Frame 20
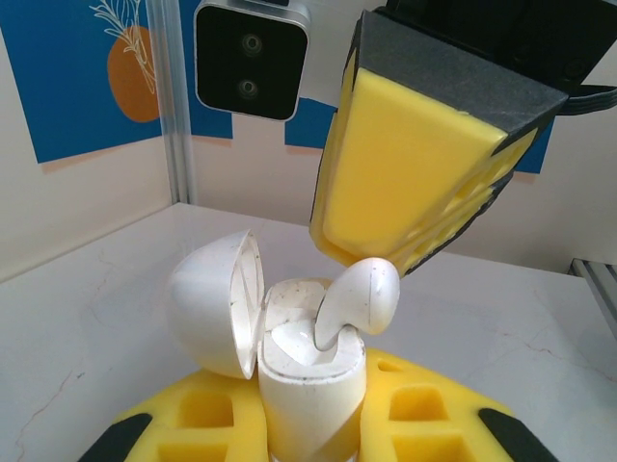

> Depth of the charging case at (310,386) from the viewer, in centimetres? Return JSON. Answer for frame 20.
{"estimate_cm": 6.1}
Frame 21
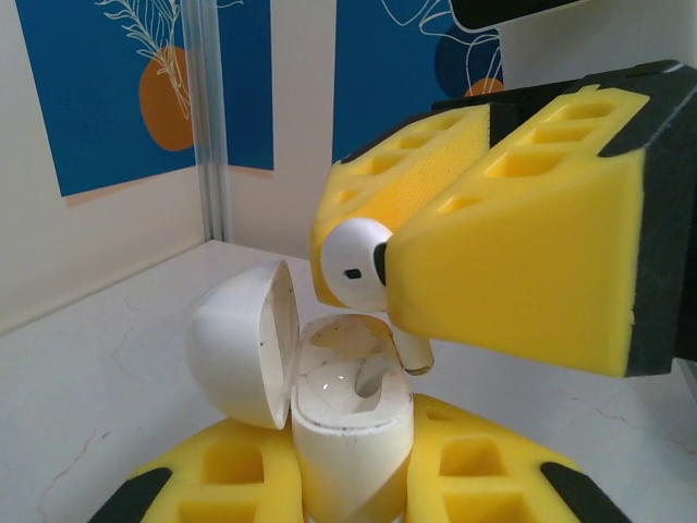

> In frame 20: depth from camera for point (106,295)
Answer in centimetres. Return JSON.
{"estimate_cm": 46.0}
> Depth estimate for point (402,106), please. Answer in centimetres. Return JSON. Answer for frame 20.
{"estimate_cm": 7.9}
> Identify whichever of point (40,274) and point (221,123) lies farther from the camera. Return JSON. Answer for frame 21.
{"estimate": "point (221,123)"}
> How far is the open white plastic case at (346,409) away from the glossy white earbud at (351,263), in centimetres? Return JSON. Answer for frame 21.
{"estimate_cm": 2.3}
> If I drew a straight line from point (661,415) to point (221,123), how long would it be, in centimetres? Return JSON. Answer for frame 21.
{"estimate_cm": 73.4}
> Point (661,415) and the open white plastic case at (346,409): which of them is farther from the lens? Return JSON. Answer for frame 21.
{"estimate": "point (661,415)"}
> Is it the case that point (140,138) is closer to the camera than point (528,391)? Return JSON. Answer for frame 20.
{"estimate": false}
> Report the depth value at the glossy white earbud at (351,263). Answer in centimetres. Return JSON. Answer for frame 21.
{"estimate_cm": 6.7}
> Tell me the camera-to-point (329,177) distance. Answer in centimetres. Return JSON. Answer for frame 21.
{"estimate_cm": 9.8}
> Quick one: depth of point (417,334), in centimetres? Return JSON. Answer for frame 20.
{"estimate_cm": 40.9}
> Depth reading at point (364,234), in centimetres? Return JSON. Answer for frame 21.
{"estimate_cm": 6.6}
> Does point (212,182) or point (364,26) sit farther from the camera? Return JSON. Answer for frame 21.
{"estimate": "point (212,182)"}
